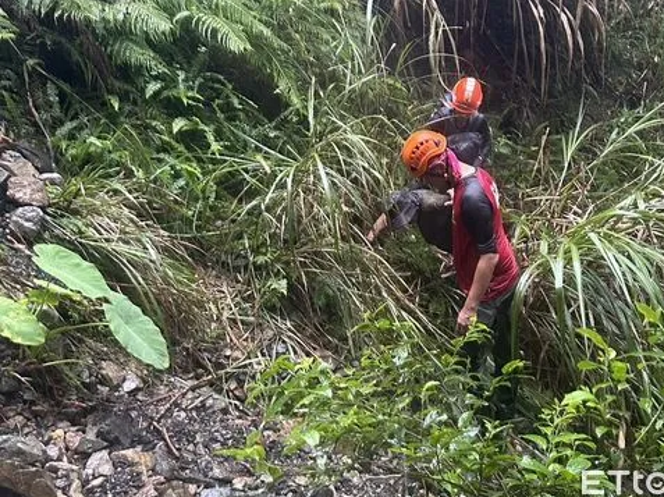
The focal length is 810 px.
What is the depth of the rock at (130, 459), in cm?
240.3
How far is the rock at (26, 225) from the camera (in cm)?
285.4
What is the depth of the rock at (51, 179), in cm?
318.8
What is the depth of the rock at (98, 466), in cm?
234.4
